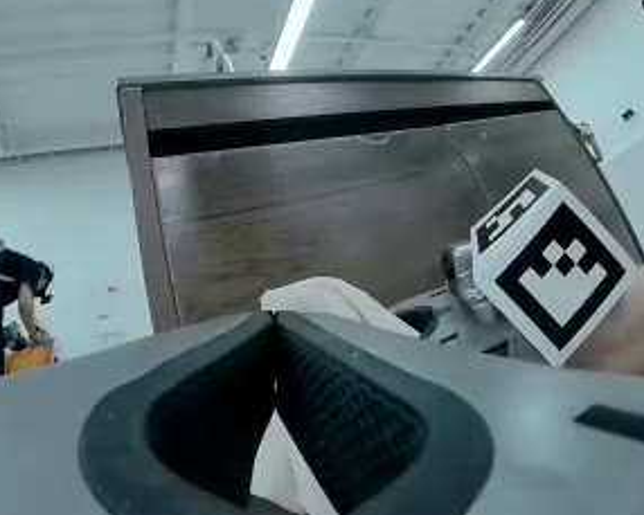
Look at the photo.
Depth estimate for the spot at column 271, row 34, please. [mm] 2865 millimetres, roughly.
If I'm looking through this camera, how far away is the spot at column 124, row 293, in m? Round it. Looks like 3.11 metres.
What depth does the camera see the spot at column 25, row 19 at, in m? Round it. Close to 1.61 metres.
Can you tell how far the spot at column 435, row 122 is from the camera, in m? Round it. Depth: 0.46 metres.
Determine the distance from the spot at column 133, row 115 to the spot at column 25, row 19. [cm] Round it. Estimated: 299 centimetres.
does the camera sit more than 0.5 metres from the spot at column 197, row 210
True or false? False
